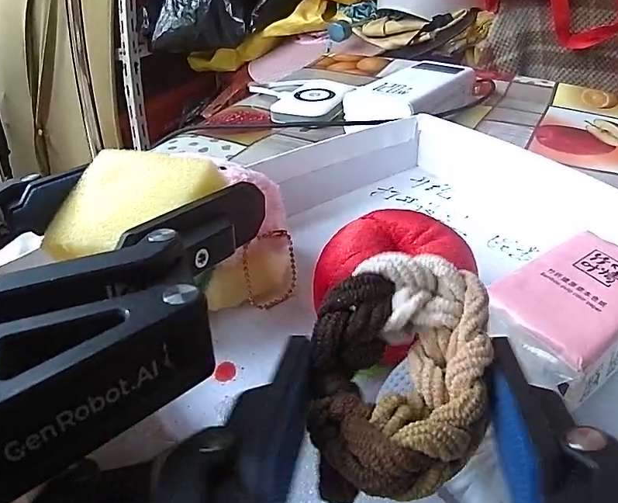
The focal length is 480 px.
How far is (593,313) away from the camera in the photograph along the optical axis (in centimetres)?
13.8

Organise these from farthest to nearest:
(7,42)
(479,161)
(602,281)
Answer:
(7,42), (479,161), (602,281)

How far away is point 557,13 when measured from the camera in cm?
53.4

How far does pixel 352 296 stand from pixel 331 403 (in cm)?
2.5

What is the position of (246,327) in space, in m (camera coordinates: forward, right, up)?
(0.223, -0.030, -0.035)

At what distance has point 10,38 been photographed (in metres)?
1.223

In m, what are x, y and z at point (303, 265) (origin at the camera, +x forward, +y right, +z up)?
(0.258, -0.003, -0.008)

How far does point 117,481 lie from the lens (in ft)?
0.241

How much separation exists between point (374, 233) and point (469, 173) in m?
0.134

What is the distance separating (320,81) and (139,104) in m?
0.662

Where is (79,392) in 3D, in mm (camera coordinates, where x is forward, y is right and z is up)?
(71, -39, -23)

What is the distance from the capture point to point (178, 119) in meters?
1.133

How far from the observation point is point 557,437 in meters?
0.072

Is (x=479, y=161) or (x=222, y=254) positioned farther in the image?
(x=479, y=161)

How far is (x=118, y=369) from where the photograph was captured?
7.7 cm

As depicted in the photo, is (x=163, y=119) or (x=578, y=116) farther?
(x=163, y=119)

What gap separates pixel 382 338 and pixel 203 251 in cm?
5.0

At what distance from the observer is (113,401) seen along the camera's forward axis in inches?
3.03

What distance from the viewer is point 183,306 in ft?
0.284

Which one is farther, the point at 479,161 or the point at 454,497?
the point at 479,161

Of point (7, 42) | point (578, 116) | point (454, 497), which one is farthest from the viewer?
point (7, 42)

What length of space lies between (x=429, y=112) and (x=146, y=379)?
360 mm

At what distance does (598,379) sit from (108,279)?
0.147 metres
